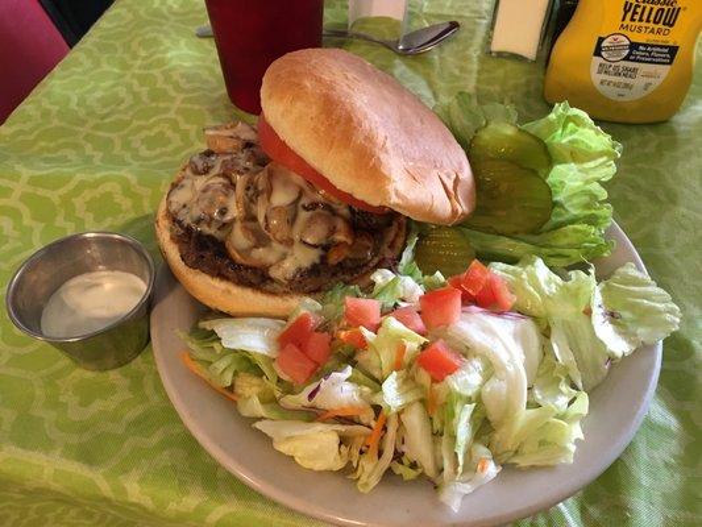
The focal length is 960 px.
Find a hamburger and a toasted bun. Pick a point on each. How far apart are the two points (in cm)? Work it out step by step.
Hamburger: at (311, 186), depth ≈ 46.1 cm
Toasted bun: at (366, 133), depth ≈ 43.1 cm
Offset in the image plane ≈ 3.4 cm
Depth offset = 46.1 - 43.1 = 3.0 cm
Total distance = √(offset in the image plane² + depth offset²) = √(3.4² + 3.0²) = 4.5 cm
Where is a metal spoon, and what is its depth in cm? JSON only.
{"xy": [398, 46], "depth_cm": 64.5}
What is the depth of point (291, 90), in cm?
43.8
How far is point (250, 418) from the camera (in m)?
0.41
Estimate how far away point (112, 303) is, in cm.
45.1
